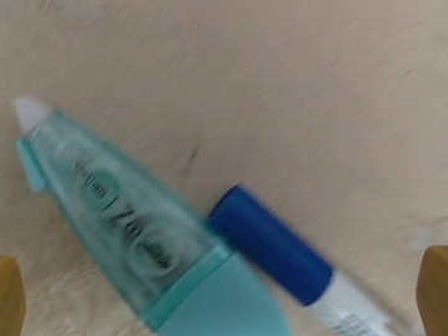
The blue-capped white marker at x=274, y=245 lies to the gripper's right.
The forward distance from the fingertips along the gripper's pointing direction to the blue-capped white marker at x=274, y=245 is 2.5 centimeters.
